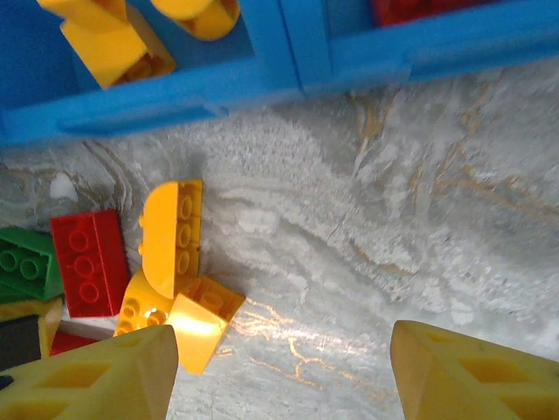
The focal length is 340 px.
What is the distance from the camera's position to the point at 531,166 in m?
0.170

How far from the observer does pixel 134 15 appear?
0.174 meters

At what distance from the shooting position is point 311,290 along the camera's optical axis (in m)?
0.202

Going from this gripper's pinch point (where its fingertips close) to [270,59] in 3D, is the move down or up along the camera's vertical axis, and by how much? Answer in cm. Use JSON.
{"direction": "up", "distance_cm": 8.9}

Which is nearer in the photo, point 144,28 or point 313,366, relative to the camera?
point 144,28

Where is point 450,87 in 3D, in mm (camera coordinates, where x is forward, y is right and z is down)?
(172, 86, -63)

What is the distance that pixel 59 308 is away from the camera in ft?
0.760

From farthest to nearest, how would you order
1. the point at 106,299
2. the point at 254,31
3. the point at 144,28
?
1. the point at 106,299
2. the point at 144,28
3. the point at 254,31

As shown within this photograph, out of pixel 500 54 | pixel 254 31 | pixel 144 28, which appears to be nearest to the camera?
pixel 254 31

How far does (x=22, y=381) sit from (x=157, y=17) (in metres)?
0.193

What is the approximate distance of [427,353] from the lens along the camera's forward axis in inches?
2.83

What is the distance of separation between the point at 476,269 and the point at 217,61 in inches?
7.13

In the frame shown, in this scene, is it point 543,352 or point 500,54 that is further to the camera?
point 543,352

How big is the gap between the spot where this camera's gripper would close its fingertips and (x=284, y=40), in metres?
0.094

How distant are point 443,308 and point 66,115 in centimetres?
21.5

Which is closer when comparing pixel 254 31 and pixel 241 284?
pixel 254 31

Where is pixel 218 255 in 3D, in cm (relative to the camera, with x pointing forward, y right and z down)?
(21.0, -3.8, 2.7)

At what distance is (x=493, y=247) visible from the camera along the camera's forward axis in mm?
179

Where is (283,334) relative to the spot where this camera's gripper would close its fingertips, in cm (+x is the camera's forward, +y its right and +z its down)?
(11.6, 0.1, 4.1)

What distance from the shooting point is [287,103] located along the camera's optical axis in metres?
0.188

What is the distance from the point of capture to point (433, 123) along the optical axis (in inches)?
6.93

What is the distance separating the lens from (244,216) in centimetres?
20.3

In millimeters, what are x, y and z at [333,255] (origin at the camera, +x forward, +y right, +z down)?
(196, 30, 26)

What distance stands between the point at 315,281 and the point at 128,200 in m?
0.127

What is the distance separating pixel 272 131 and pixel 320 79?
0.066 m

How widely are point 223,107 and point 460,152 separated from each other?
12.2cm

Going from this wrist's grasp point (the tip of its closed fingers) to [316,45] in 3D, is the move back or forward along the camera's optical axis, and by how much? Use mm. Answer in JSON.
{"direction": "forward", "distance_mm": 21}
